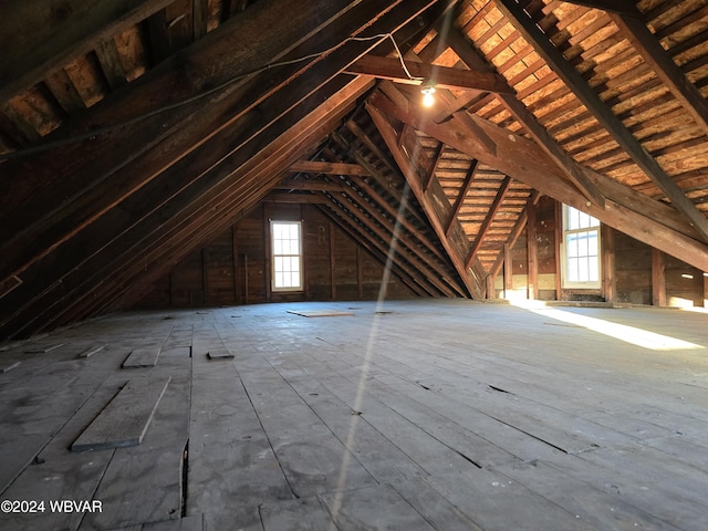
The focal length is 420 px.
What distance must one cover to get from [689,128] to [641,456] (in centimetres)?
366

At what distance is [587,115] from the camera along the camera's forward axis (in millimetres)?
4305

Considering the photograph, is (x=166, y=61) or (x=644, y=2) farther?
(x=644, y=2)

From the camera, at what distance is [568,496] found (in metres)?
1.07

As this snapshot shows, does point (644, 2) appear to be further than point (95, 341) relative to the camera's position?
No

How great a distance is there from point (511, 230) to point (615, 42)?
5.29 m

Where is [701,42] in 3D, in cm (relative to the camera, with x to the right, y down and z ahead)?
(261, -167, 313)

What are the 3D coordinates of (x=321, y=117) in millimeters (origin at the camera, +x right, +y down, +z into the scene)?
(-325, -1470, 4156)

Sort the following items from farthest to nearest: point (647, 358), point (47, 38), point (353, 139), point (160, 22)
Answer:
1. point (353, 139)
2. point (647, 358)
3. point (160, 22)
4. point (47, 38)

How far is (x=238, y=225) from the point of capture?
34.8 ft

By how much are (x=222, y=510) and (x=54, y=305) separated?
12.4 feet

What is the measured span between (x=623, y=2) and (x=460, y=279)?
243 inches

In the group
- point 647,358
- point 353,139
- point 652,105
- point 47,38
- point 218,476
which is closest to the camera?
point 47,38

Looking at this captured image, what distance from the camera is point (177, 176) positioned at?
8.62 feet

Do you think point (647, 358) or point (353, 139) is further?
point (353, 139)

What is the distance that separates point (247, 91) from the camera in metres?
2.22

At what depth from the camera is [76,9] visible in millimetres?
1004

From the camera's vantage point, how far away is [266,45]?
5.80ft

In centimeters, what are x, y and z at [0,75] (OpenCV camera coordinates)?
(-81, -44, 96)

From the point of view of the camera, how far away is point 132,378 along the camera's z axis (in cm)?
244

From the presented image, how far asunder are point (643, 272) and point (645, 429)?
6.18 meters

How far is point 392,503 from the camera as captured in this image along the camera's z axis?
3.42ft

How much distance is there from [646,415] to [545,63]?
3.63m
